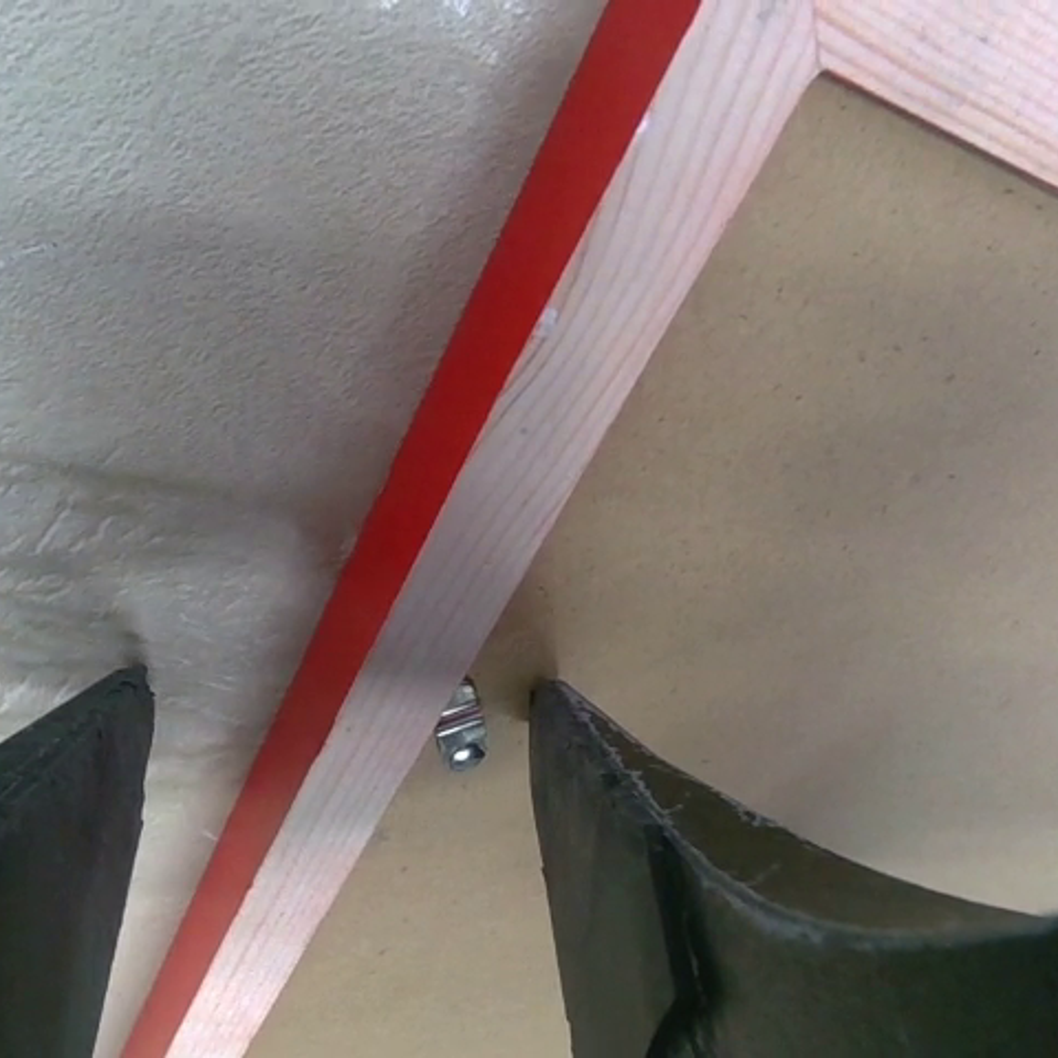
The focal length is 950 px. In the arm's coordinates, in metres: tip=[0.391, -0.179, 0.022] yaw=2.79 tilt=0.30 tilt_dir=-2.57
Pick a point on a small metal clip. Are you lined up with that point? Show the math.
Small metal clip: at (457, 750)
Going straight down, the gripper lands at: (340, 692)
Gap right in the image ≈ 0.018 m
Gap up in the image ≈ -0.012 m
Image right, in the arm's axes = (cos(yaw), sin(yaw)) = (cos(2.79), sin(2.79)) = (-0.939, 0.344)
Image up, in the arm's axes = (-sin(yaw), cos(yaw)) = (-0.344, -0.939)
Move = gap right · image right + gap up · image up = 0.018 · (-0.939, 0.344) + (-0.012) · (-0.344, -0.939) = (-0.013, 0.017) m
New position = tip + move = (0.391, -0.179) + (-0.013, 0.017) = (0.378, -0.162) m
Distance to move = √((-0.013)² + 0.017²) = 0.021 m
Lined up (within 0.02 m)? 0.021 ≥ 0.02, so no
